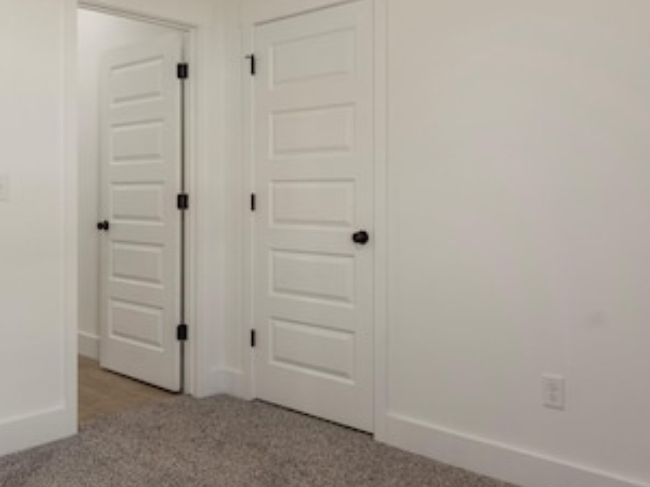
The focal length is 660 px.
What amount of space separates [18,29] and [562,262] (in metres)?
2.46

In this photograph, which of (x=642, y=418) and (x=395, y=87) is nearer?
(x=642, y=418)

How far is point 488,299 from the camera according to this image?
9.32ft

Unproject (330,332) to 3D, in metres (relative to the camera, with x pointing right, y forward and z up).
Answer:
(0.01, 3.36, -0.43)

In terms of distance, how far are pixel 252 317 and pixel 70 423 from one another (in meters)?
1.11

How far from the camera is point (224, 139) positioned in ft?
12.0

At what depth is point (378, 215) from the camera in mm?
3119

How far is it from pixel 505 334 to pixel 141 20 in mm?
2329

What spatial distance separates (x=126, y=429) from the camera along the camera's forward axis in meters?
3.11

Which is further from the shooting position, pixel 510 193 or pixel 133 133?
pixel 133 133

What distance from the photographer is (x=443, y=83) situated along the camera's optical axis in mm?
2887

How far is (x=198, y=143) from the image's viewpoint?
11.7 feet

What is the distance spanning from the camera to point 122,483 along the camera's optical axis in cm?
255

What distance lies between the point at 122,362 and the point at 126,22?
2127 millimetres

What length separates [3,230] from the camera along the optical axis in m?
2.71

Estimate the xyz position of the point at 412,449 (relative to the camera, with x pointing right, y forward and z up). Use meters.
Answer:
(0.36, 3.07, -0.90)

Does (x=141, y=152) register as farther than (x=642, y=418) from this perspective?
Yes

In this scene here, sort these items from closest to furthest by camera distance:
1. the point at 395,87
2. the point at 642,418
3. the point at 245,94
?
the point at 642,418, the point at 395,87, the point at 245,94

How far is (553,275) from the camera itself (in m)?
2.68

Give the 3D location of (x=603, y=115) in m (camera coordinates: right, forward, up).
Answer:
(0.98, 2.53, 0.47)

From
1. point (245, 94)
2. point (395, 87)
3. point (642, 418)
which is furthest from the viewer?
point (245, 94)

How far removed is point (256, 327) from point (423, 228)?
1162mm

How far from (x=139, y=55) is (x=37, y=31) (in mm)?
1018
